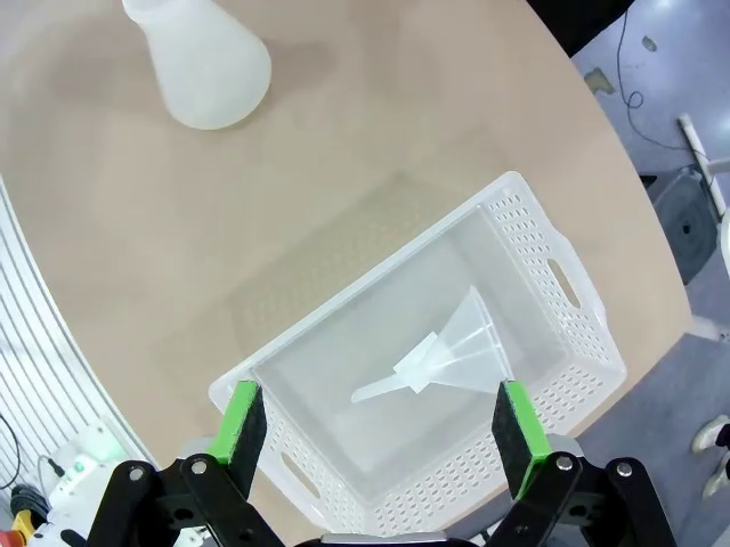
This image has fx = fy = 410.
Pixel 267,91 is how far from the camera?
Answer:
~0.344 m
Can you tell how far the empty conical flask at 207,65 is from the camera?
Answer:
~0.253 m
What's the as-the-crow-flies distance from the empty conical flask at 207,65 to pixel 267,91?
Answer:
~0.096 m
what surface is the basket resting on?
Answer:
a tan tabletop
Let me know the depth of pixel 42,400.
Answer:
~0.471 m
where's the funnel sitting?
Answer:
in the white basket
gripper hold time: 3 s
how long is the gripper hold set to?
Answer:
3 s
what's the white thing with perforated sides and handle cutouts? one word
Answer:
basket
